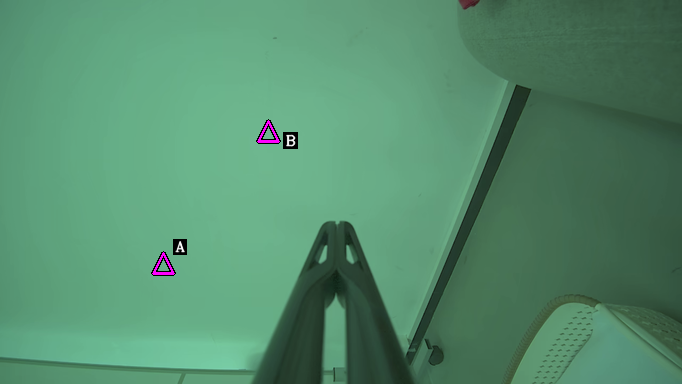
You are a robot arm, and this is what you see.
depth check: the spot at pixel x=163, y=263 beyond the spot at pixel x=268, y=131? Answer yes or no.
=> Yes
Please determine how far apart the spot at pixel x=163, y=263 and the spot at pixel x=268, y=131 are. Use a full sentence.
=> The spot at pixel x=268, y=131 lies at a distance from the spot at pixel x=163, y=263 of about 21.8 inches.
